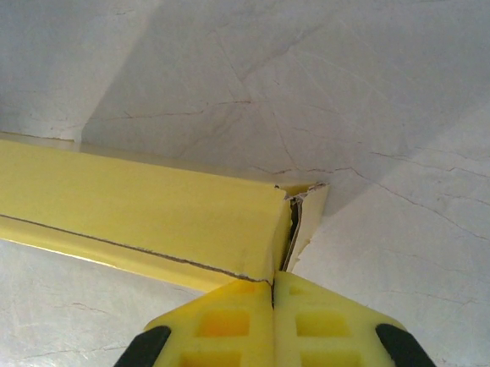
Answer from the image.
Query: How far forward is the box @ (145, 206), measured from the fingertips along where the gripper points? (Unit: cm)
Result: approx. 1.3 cm
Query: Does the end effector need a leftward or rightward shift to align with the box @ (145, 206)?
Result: left
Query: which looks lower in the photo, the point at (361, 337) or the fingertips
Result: the point at (361, 337)
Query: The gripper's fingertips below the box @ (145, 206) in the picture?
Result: yes
